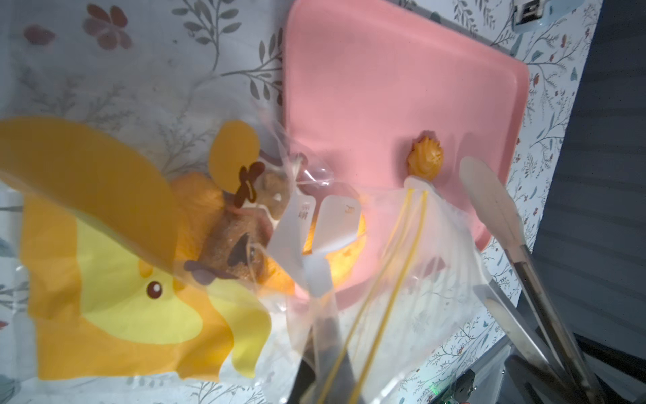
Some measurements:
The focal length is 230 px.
The z-distance from the camera to the point at (x=129, y=138) is 109 millimeters.
The scene depth at the point at (x=441, y=95) is 207 millimeters.
The segment joining the point at (x=426, y=60) and the point at (x=543, y=382) has a length of 236 millimeters.
